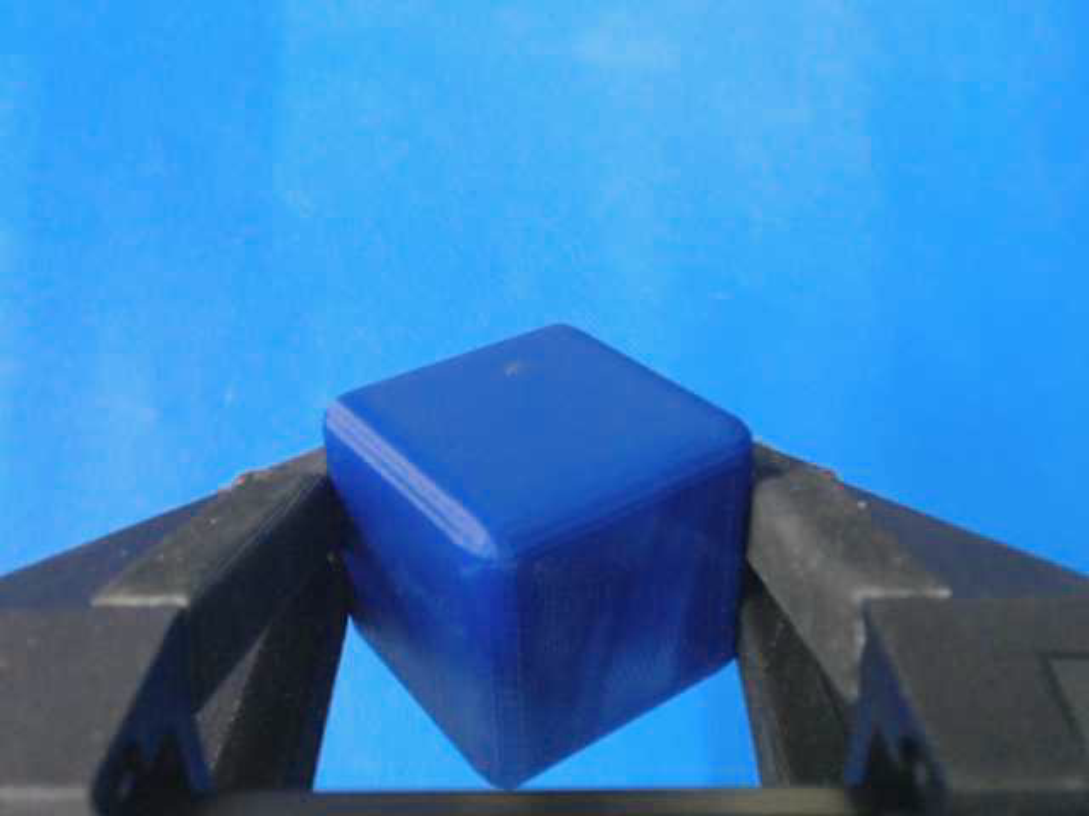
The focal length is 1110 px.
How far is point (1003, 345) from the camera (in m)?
0.291
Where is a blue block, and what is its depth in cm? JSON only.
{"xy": [547, 497], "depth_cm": 11.3}
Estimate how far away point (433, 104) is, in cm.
30.5
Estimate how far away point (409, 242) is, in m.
0.291
